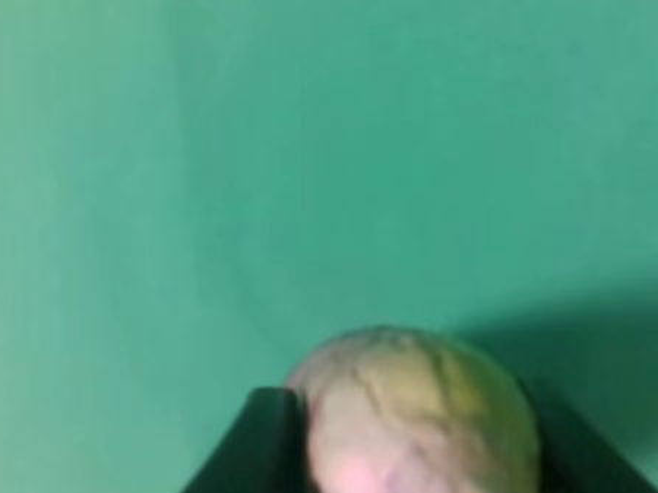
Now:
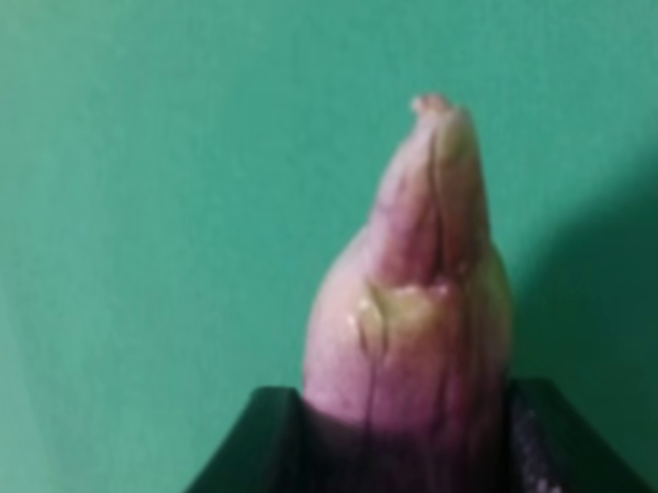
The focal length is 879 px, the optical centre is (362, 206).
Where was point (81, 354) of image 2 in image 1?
[224, 68]
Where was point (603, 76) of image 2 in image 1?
out of view
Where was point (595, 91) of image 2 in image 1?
out of view
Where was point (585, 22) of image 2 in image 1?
out of view
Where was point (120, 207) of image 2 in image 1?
out of view
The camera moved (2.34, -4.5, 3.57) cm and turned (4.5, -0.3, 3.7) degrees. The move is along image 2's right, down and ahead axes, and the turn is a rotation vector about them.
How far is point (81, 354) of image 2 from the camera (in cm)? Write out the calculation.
Match in image 1: (224, 68)
Lens distortion: small
Without the rotation = (224, 68) rotated by (-4.5, 0.3, -3.7) degrees = (224, 147)
Shift in y = 147 − 354 = -207 px
Pixels from centre = 147 − 206 = -59 px
Depth = (focal length × move down − pixels from centre × move ahead) ÷ shift = (879 × (-4.5) − (-59) × 3.57) ÷ (-207) = (-3955.5 − (-210.63)) ÷ (-207) = -3744.87 ÷ (-207) = 18.1 cm
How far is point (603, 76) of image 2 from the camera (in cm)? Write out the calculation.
Match in image 1: out of view, so can't triangulate
Depth by eye ≈ 13.4 cm
